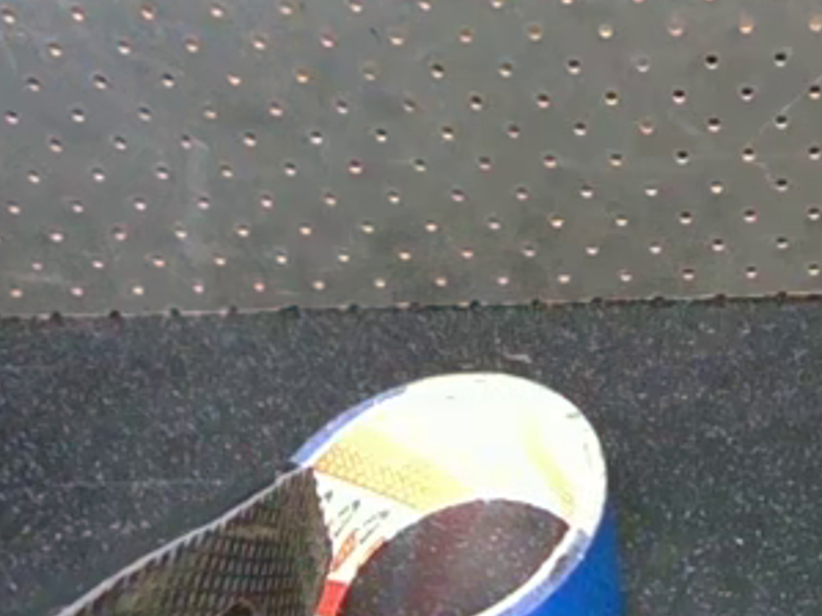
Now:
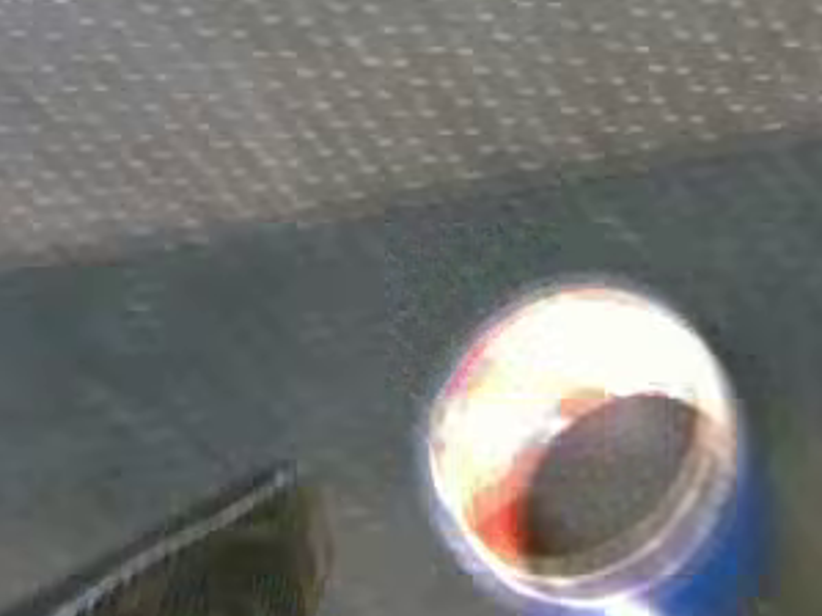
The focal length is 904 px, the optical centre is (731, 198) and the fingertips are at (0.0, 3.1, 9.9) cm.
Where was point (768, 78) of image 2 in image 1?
[695, 229]
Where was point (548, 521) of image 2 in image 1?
[368, 608]
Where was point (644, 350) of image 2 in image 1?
[529, 436]
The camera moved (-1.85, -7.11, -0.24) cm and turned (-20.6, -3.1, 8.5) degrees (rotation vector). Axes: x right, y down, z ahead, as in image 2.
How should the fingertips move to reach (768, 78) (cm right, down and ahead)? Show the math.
Match in image 1: (695, 229)
Lens distortion: small
Corrected for the turn = (695, 229) rotated by (20.6, 3.1, -8.5) degrees = (724, -104)
Parallax in y = -104 − 78 = -182 px
Pixels from centre = -104 − 198 = -302 px
Depth = (focal length × move down − pixels from centre × move ahead) / parallax = (904 × (-7.11) − (-302) × (-0.24)) / (-182) = (-6427.44 − 72.48) / (-182) = -6499.92 / (-182) = 35.7 cm
Right of the camera = (x − centre x) × depth / focal length = (768 − 731) × 35.7 / 904 = 1.5 cm
Down from the camera = (y − centre y) × depth / focal length = (78 − 198) × 35.7 / 904 = -4.7 cm
Offset = (right, down, depth) − fingertips = (1.5, -4.7, 35.7) − (0.0, 3.1, 9.9) = (1.5, -7.8, 25.8) cm
Between the fingers? no
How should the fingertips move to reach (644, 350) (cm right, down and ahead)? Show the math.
Match in image 1: (529, 436)
Lens distortion: small
Corrected for the turn = (529, 436) rotated by (20.6, 3.1, -8.5) degrees = (598, 128)
Parallax in y = 128 − 350 = -222 px
Pixels from centre = 128 − 198 = -70 px
Depth = (focal length × move down − pixels from centre × move ahead) / parallax = (904 × (-7.11) − (-70) × (-0.24)) / (-222) = (-6427.44 − 16.8) / (-222) = -6444.24 / (-222) = 29.0 cm
Right of the camera = (x − centre x) × depth / focal length = (644 − 731) × 29.0 / 904 = -2.8 cm
Down from the camera = (y − centre y) × depth / focal length = (350 − 198) × 29.0 / 904 = 4.9 cm
Offset = (right, down, depth) − fingertips = (-2.8, 4.9, 29.0) − (0.0, 3.1, 9.9) = (-2.8, 1.8, 19.1) cm
Between the fingers? no
